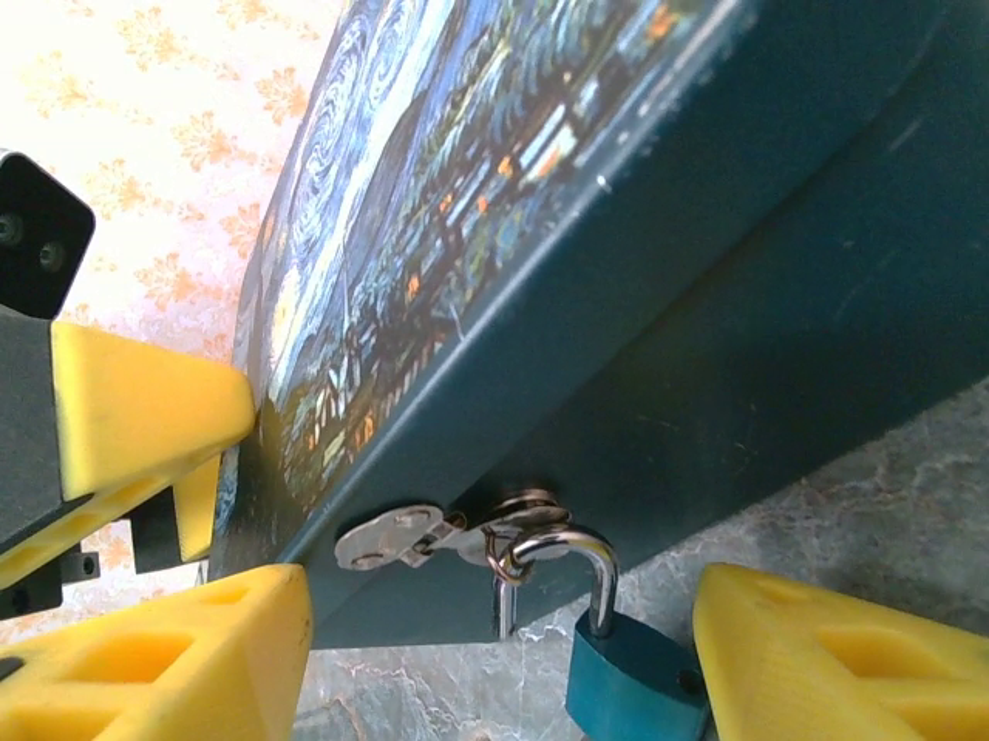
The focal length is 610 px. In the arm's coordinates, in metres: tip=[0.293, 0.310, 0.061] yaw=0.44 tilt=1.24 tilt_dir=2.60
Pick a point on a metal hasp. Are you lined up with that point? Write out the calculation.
Metal hasp: pixel (407, 539)
Going straight down, the gripper lands at: (507, 592)
Gap right in the image ≈ 0.002 m
Gap up in the image ≈ 0.006 m
Image right, in the arm's axes = (cos(yaw), sin(yaw)) = (cos(0.44), sin(0.44)) = (0.905, 0.426)
Image up, in the arm's axes = (-sin(yaw), cos(yaw)) = (-0.426, 0.905)
Move = gap right * image right + gap up * image up = 0.002 * (0.905, 0.426) + 0.006 * (-0.426, 0.905) = (-0.001, 0.006) m
New position = tip + move = (0.293, 0.310) + (-0.001, 0.006) = (0.292, 0.316) m
Distance to move = sqrt((-0.001)^2 + 0.006^2) = 0.006 m
Lined up (within 0.02 m)? 0.006 < 0.02, so yes
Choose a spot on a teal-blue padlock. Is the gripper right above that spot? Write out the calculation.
Teal-blue padlock: pixel (634, 692)
Going straight down, the gripper lands at: (507, 592)
Gap right in the image ≈ -0.001 m
Gap up in the image ≈ -0.015 m
Image right, in the arm's axes = (cos(yaw), sin(yaw)) = (cos(0.44), sin(0.44)) = (0.905, 0.426)
Image up, in the arm's axes = (-sin(yaw), cos(yaw)) = (-0.426, 0.905)
Move = gap right * image right + gap up * image up = -0.001 * (0.905, 0.426) + (-0.015) * (-0.426, 0.905) = (0.005, -0.014) m
New position = tip + move = (0.293, 0.310) + (0.005, -0.014) = (0.298, 0.296) m
Distance to move = sqrt(0.005^2 + (-0.014)^2) = 0.015 m
Lined up (within 0.02 m)? 0.015 < 0.02, so yes
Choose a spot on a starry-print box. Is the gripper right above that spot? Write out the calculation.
Starry-print box: pixel (510, 170)
Going straight down, the gripper lands at: (507, 592)
Gap right in the image ≈ 0.048 m
Gap up in the image ≈ 0.032 m
Image right, in the arm's axes = (cos(yaw), sin(yaw)) = (cos(0.44), sin(0.44)) = (0.905, 0.426)
Image up, in the arm's axes = (-sin(yaw), cos(yaw)) = (-0.426, 0.905)
Move = gap right * image right + gap up * image up = 0.048 * (0.905, 0.426) + 0.032 * (-0.426, 0.905) = (0.030, 0.049) m
New position = tip + move = (0.293, 0.310) + (0.030, 0.049) = (0.323, 0.359) m
Distance to move = sqrt(0.030^2 + 0.049^2) = 0.057 m
Lined up (within 0.02 m)? 0.057 >= 0.02, so no
